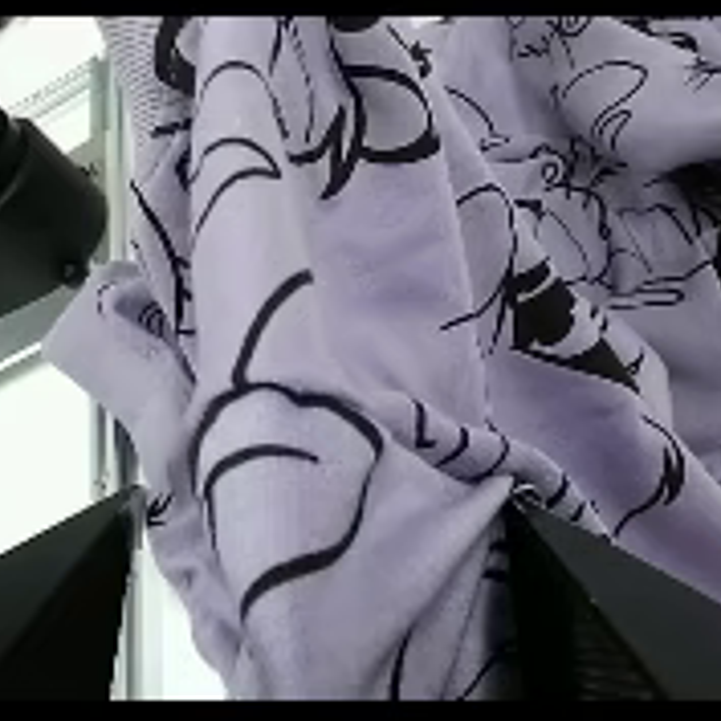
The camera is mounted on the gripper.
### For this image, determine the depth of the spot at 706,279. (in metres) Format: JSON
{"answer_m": 0.377}

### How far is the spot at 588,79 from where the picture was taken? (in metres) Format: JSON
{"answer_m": 0.453}

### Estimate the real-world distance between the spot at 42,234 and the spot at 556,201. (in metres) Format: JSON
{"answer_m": 0.321}

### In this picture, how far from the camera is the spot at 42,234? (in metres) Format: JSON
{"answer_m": 0.590}

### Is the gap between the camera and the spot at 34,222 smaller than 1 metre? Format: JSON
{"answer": true}

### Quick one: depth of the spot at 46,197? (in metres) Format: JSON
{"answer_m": 0.589}

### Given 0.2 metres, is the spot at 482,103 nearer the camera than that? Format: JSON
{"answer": false}

